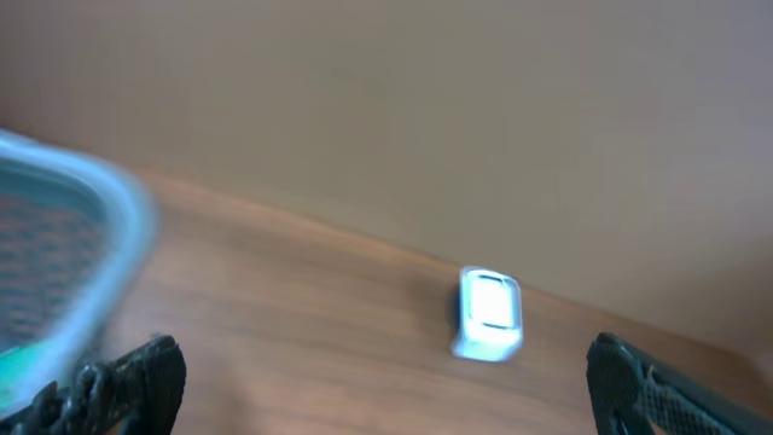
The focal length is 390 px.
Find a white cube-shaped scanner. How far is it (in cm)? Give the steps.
Location: (489, 337)
Edge pixels: (485, 360), (495, 272)
Size in pixels = √((495 − 485)² + (360 − 272)²) = 89 px
Physical size ≈ 14.1 cm
Distance from the camera = focal length × physical size ÷ size in pixels = 390 × 14.1 ÷ 89 = 61.8 cm
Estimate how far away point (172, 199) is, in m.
0.635
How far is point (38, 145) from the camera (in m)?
0.645
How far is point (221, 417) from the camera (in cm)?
44.5
